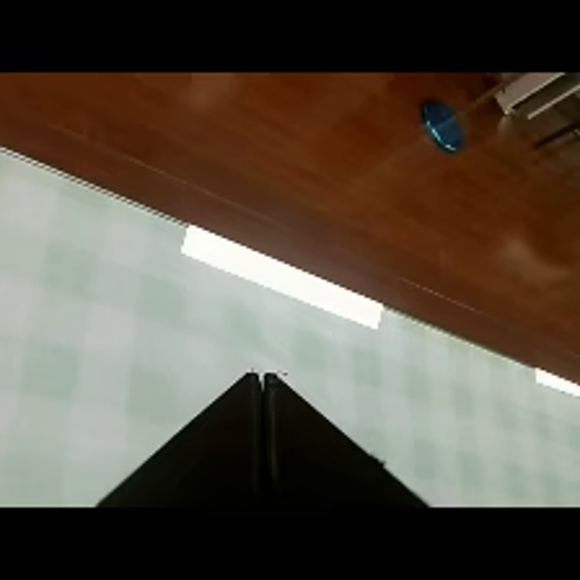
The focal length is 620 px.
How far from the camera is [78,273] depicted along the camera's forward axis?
0.47 m

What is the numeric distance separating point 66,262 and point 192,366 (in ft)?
0.42

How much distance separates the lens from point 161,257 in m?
0.52

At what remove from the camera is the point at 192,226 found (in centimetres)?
55.2

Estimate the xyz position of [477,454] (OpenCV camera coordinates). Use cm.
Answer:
(23.1, 17.3, 69.4)

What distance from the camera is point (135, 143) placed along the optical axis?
0.55 metres

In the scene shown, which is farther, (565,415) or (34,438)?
(565,415)

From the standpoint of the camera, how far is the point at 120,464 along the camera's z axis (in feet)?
1.45

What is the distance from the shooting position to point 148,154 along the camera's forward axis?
552 mm

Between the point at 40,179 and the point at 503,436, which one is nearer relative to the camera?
the point at 40,179

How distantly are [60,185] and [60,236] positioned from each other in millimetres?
43

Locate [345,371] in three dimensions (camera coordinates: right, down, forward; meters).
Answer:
(0.074, 0.070, 0.611)

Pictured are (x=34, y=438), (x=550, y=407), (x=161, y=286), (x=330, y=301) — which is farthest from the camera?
(x=550, y=407)

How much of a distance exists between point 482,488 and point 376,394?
0.17 meters

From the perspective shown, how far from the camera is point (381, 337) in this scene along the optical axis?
0.66 meters

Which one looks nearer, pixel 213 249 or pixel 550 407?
pixel 213 249

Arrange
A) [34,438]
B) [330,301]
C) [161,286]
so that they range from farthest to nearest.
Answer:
[330,301] → [161,286] → [34,438]

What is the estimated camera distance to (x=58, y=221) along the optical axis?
473 mm

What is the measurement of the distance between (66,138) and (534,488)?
0.64m

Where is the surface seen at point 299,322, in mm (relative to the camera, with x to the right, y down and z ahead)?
(27, 21, 594)

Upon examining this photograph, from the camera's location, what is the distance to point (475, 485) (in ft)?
2.21

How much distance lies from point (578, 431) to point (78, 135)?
734 mm

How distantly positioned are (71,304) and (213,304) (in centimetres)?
12.7
